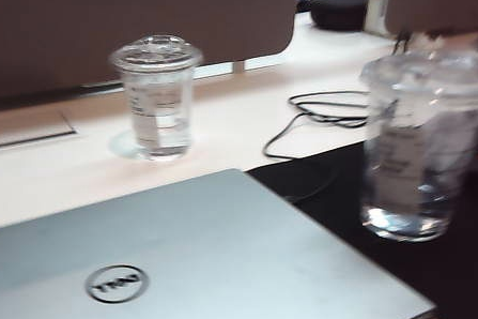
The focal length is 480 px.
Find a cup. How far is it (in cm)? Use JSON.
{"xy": [432, 99], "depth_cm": 31.4}
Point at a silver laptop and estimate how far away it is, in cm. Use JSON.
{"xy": [194, 298], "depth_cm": 31.5}
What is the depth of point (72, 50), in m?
0.69
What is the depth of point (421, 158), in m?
0.34
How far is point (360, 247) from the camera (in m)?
0.38
